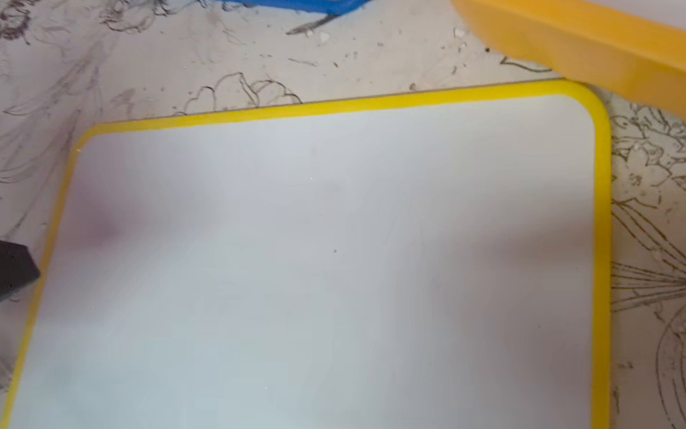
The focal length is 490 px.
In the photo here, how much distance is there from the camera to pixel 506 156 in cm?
18.4

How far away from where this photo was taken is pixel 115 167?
30.3 centimetres

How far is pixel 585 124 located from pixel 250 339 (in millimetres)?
165

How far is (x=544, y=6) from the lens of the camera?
4.52 inches

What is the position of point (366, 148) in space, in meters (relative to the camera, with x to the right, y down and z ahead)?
(0.012, -0.028, 0.220)

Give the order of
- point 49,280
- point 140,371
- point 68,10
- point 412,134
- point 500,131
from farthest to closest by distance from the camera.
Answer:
point 68,10 > point 49,280 > point 140,371 > point 412,134 > point 500,131

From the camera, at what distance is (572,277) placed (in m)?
0.161

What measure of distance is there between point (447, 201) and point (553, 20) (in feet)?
0.296

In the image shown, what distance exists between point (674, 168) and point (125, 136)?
28.2 centimetres

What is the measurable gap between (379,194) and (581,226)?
85 millimetres

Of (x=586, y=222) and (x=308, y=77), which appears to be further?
(x=308, y=77)

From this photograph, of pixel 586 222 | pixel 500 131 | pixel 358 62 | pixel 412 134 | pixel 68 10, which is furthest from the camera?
pixel 68 10

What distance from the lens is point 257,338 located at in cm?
22.7

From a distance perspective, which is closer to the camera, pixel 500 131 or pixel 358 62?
pixel 500 131

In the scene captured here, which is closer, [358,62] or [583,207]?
[583,207]

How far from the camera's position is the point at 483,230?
7.18 inches

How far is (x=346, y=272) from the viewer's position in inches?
8.30

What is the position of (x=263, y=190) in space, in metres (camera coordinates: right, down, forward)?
(-0.036, -0.011, 0.246)

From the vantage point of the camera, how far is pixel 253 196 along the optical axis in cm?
24.8

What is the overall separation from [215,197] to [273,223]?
0.040 m

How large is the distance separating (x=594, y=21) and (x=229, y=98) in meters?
0.204

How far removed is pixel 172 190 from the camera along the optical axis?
277 mm

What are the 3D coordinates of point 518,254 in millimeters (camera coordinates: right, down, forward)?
(65, 14, 173)
